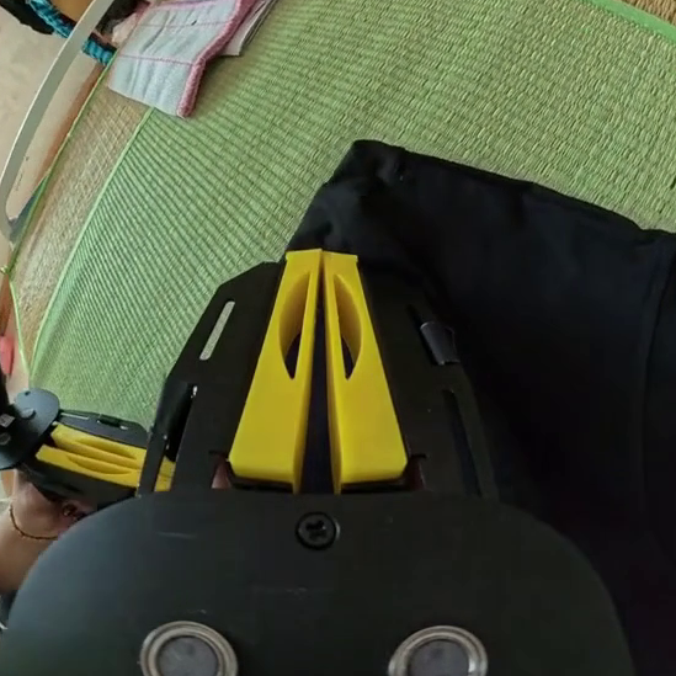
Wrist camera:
Looking at this photo, would you say the folded pink-edged cloth at [185, 46] is nearer to the camera than the spot at [580, 338]? True or false? false
How far is the shirt at [560, 329] from where the picture was taken? 14.9 cm
What's the z-distance of the spot at [86, 63] from the camera? 168.4 cm
I want the depth gap: how far behind the spot at [406, 120] is the spot at [253, 33]? 7.3 cm
Could you tell me how far apart the shirt at [560, 329] and the folded pink-edged cloth at [185, 46] really are? 49.9 cm
Tell me which of the spot at [149, 397] and the spot at [261, 68] sits nearer to the lens. the spot at [261, 68]
What's the camera depth reading for the spot at [192, 86]? 28.9 cm
